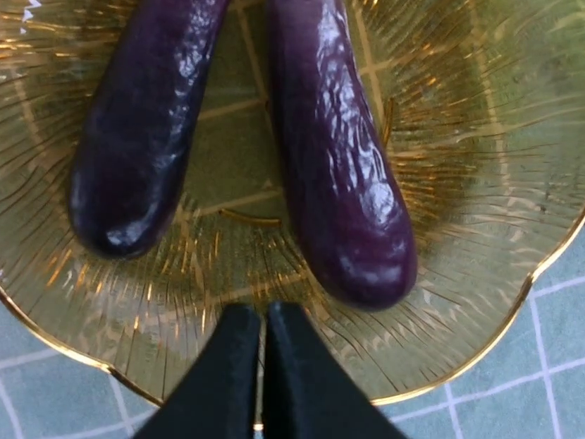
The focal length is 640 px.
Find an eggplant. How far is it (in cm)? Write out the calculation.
Pixel: (349, 217)
Edge pixels: (275, 135), (369, 108)
Span in the image = √((369 - 275)² + (135 - 108)²) = 98 px
Real span ≈ 3.7 cm
Depth = focal length × real span / span in the image = 640 × 3.7 / 98 = 24.2 cm
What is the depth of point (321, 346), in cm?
9.7
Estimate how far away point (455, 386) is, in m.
0.294
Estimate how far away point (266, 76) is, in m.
0.266
